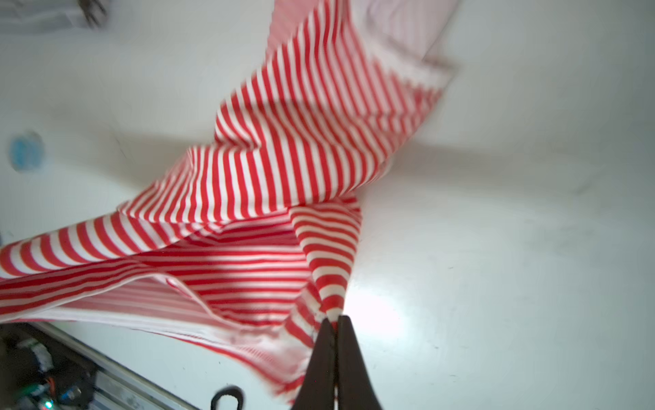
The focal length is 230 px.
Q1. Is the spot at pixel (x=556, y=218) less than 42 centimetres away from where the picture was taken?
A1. yes

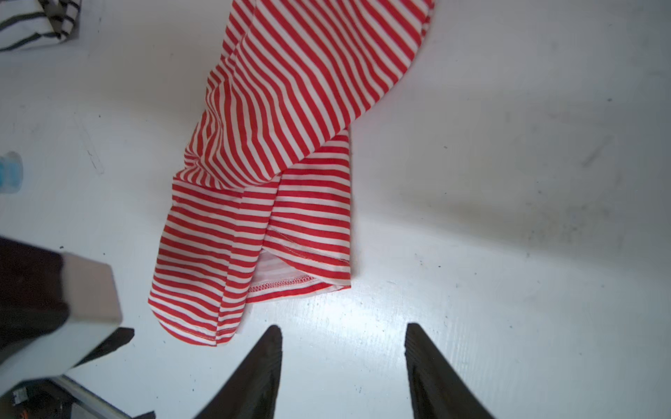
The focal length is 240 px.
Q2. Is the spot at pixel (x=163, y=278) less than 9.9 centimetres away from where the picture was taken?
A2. no

